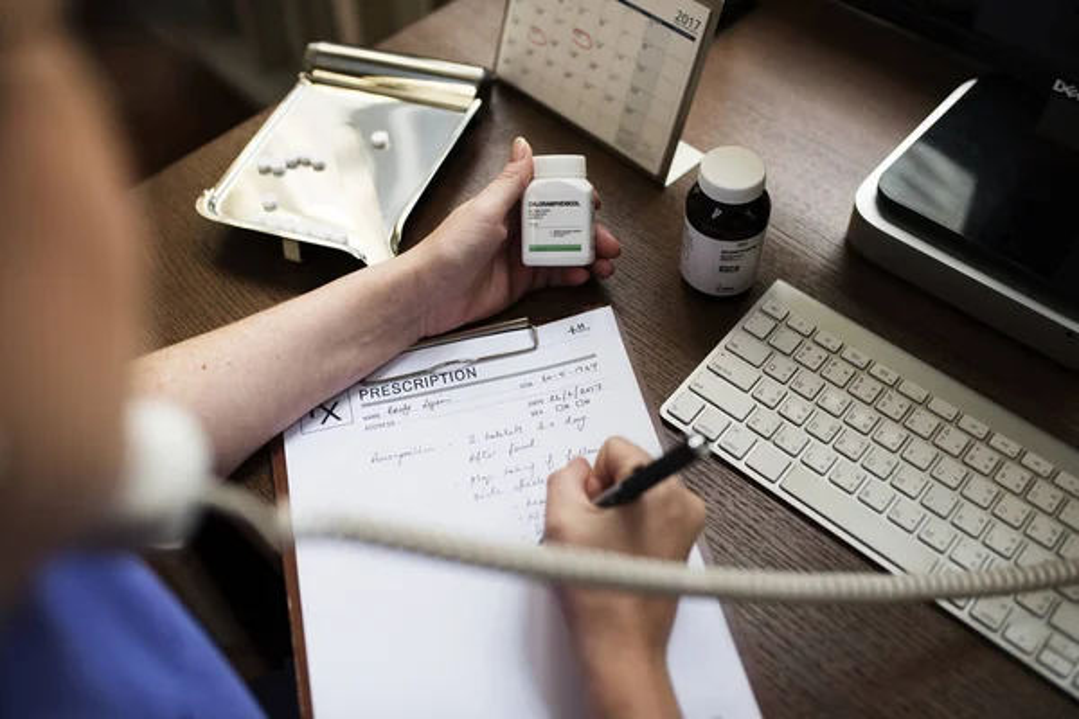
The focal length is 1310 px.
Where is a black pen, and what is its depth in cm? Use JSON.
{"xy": [653, 473], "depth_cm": 66.8}
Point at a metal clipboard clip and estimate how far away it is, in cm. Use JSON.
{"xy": [464, 338], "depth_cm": 80.3}
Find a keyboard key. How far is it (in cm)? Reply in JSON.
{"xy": [862, 522], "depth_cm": 71.8}
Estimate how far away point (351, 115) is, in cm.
89.5
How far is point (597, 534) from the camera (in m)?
0.687
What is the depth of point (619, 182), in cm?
88.2
